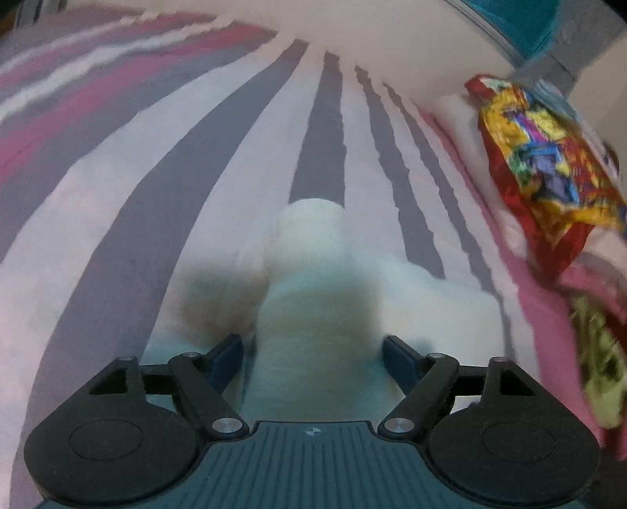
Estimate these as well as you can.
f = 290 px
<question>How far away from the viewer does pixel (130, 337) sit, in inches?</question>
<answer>approximately 4.5 inches</answer>
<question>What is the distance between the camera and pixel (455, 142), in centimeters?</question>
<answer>approximately 61.8 centimeters</answer>
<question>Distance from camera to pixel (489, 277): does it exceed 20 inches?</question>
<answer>nope</answer>
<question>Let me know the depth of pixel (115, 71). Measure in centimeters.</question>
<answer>approximately 24.2 centimeters</answer>
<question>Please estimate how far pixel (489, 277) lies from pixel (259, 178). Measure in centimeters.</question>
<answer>approximately 27.7 centimeters</answer>
